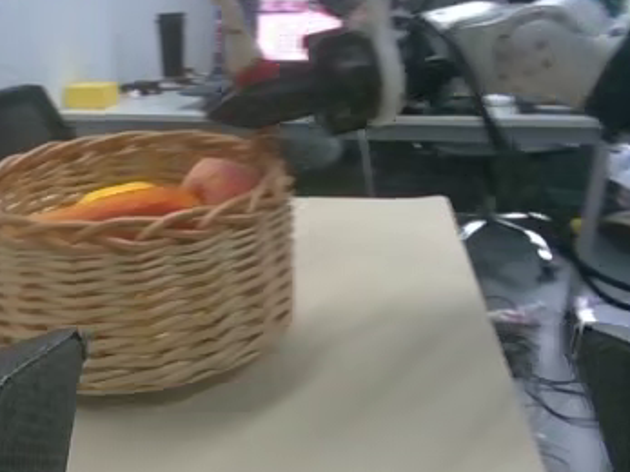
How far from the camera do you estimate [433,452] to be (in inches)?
13.02

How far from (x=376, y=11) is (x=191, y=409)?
0.766 feet

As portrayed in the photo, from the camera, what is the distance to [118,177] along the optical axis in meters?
0.49

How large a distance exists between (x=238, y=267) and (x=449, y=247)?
11.42 inches

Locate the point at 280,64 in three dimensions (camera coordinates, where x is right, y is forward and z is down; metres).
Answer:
(-0.020, 0.407, -0.095)

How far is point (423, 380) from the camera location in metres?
0.39

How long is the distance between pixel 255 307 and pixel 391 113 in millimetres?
139

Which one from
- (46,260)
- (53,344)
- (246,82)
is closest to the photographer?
(53,344)

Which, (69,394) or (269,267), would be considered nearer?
(69,394)

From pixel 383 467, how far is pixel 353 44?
8.79 inches

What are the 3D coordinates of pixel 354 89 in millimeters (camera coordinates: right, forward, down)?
(21, 403, -79)

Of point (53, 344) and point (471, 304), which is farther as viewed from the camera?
point (471, 304)

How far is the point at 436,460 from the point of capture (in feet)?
1.07

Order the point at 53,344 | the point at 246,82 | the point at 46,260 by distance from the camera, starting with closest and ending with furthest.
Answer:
the point at 53,344
the point at 46,260
the point at 246,82

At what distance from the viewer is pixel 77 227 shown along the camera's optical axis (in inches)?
12.08

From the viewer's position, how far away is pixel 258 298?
0.37 m

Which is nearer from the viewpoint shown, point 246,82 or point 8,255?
point 8,255

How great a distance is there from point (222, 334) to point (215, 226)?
0.06 metres

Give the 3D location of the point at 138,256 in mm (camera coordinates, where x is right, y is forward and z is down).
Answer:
(-79, 316, 9)

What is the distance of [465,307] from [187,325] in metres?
0.21

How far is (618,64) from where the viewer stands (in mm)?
413

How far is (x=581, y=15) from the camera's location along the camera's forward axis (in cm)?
41.4

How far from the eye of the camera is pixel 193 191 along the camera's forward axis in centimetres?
42.0
